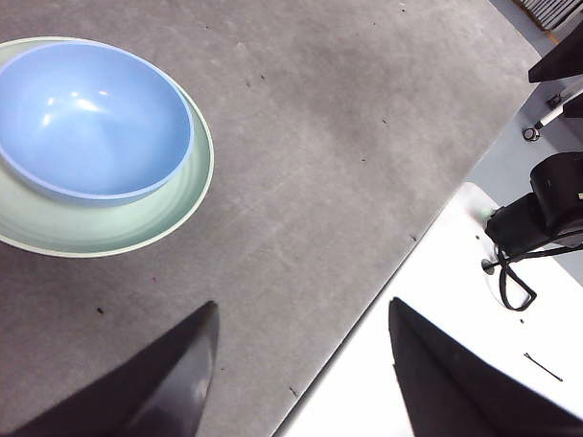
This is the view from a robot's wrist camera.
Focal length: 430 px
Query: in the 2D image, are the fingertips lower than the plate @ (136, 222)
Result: yes
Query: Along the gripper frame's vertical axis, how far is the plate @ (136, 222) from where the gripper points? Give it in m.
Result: 0.058 m down
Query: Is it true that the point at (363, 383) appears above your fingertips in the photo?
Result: no
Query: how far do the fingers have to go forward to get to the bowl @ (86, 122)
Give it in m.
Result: 0.252 m
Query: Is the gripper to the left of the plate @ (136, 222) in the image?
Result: no
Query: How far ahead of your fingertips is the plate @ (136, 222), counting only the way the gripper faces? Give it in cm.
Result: 20.7 cm
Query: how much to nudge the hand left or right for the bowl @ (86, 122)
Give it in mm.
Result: 178 mm to the left
